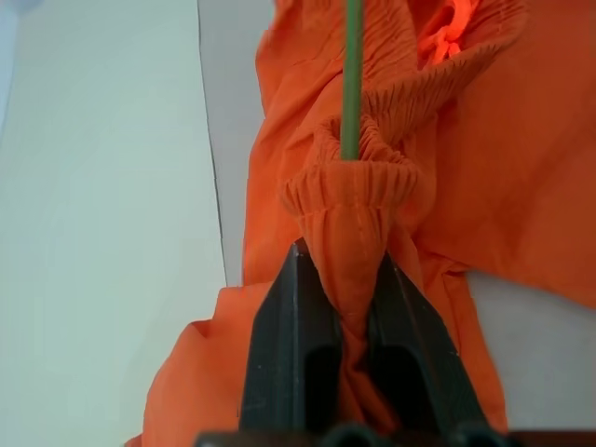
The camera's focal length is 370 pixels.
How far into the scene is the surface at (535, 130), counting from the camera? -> About 19.0 centimeters
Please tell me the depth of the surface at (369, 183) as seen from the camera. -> About 6.4 centimeters
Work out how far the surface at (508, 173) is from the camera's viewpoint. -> About 18.7 centimeters
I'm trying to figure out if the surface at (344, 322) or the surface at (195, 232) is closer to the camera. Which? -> The surface at (344, 322)
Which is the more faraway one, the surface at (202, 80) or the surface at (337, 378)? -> The surface at (202, 80)
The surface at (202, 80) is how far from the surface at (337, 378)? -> About 37.1 centimeters
